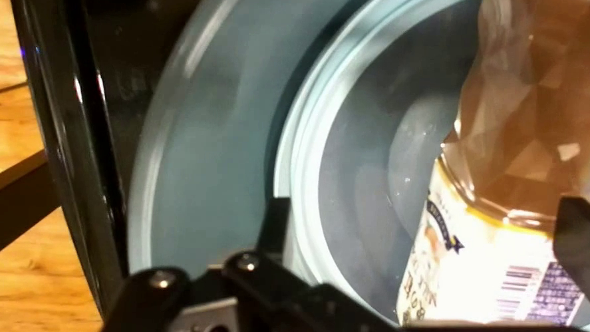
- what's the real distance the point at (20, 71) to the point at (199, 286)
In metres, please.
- About 1.380m.
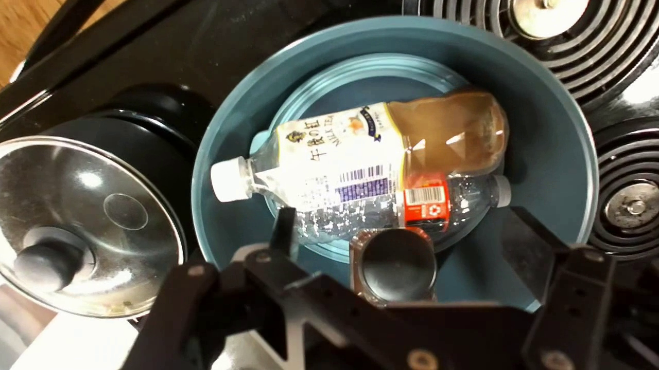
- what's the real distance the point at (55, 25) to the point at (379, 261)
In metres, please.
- About 0.447m.
